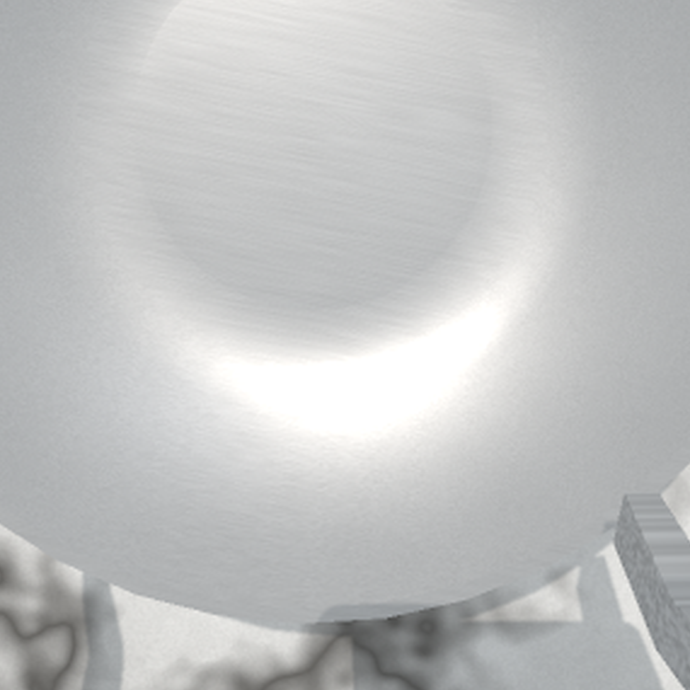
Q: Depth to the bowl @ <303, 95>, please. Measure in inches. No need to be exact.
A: about 6 inches
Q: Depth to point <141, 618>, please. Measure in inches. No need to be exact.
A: about 8 inches
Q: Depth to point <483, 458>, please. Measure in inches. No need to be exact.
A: about 6 inches
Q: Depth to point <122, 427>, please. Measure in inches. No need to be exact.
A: about 6 inches
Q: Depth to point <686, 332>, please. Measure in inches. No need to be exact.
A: about 6 inches
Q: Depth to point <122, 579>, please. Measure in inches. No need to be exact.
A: about 6 inches
